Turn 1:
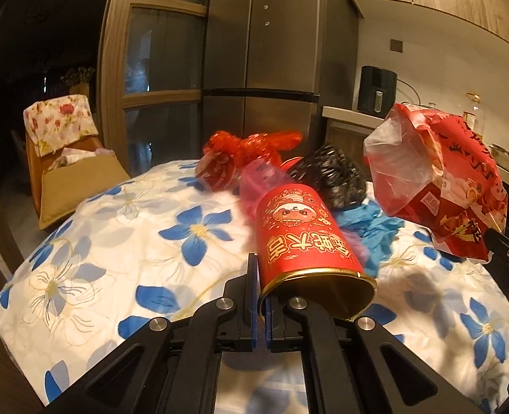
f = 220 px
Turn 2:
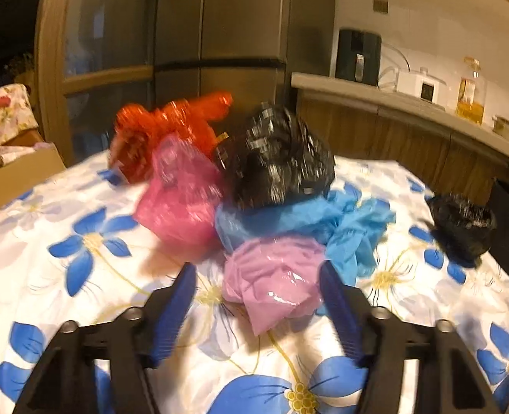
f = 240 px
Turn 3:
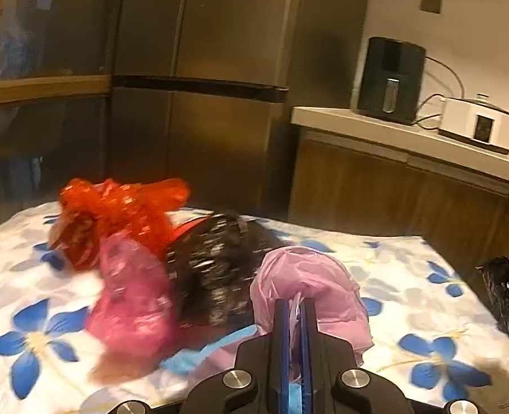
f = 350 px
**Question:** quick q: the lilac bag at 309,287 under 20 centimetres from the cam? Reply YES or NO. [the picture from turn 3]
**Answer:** YES

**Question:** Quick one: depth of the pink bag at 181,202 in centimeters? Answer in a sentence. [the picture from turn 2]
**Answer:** From where the picture was taken, the pink bag at 181,202 is about 16.2 centimetres away.

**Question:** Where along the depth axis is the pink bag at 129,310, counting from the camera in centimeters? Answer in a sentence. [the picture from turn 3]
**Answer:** In camera coordinates, the pink bag at 129,310 has a depth of 22.8 centimetres.

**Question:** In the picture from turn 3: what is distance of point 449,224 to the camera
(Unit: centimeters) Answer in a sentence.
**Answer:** Relative to the camera, point 449,224 sits at a depth of 82.9 centimetres.

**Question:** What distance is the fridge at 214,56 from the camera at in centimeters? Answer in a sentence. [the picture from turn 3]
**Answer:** Judging by eye, the fridge at 214,56 is 92.7 centimetres from the camera.

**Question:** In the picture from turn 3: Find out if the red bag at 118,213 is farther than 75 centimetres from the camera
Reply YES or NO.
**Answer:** NO

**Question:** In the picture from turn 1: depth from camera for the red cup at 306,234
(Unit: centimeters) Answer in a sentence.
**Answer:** Seen from the camera, the red cup at 306,234 lies at a depth of 10.3 centimetres.

